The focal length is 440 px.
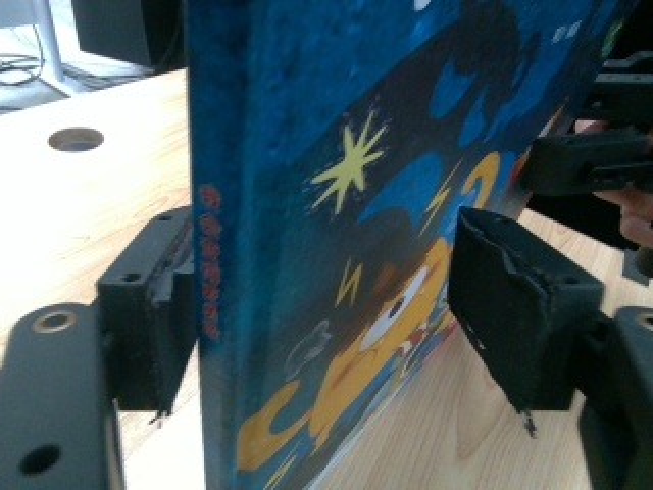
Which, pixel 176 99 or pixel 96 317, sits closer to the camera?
pixel 96 317

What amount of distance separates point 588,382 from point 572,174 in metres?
0.129

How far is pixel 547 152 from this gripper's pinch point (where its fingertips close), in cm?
11.2

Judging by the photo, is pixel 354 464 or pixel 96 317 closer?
pixel 96 317

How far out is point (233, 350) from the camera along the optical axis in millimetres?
71

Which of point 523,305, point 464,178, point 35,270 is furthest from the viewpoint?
point 35,270

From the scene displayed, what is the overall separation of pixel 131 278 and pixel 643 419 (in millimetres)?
76

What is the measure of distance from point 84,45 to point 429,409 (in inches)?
83.77

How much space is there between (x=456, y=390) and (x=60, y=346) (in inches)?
9.91

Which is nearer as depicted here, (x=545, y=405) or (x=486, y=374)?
(x=545, y=405)

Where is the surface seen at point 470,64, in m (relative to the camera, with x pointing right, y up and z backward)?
(0.027, 0.034, -0.085)

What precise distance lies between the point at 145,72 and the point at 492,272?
2048 millimetres

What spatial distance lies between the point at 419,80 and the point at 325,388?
0.082m

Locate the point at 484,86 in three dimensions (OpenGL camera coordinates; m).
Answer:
(0.035, 0.035, -0.099)

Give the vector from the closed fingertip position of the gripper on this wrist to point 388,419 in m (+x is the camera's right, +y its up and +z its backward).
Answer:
(0.031, -0.096, -0.138)

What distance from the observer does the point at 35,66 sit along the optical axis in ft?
6.062

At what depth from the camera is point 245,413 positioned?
0.084 meters

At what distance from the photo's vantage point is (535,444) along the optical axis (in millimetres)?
254

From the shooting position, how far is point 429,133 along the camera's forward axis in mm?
87

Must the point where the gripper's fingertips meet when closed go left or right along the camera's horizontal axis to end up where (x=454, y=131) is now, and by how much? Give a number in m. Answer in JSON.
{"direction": "right", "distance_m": 0.024}

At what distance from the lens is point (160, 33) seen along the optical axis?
1.614 m

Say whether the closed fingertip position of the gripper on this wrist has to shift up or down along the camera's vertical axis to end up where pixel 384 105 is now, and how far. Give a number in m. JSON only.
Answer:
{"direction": "up", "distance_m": 0.023}

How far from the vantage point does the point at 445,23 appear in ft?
0.231

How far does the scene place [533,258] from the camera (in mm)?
83

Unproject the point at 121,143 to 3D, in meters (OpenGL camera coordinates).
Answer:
(-0.200, 0.098, -0.419)

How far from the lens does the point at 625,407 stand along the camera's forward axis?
0.063 meters

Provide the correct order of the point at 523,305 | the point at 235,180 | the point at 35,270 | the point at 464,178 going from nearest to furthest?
the point at 235,180 → the point at 523,305 → the point at 464,178 → the point at 35,270
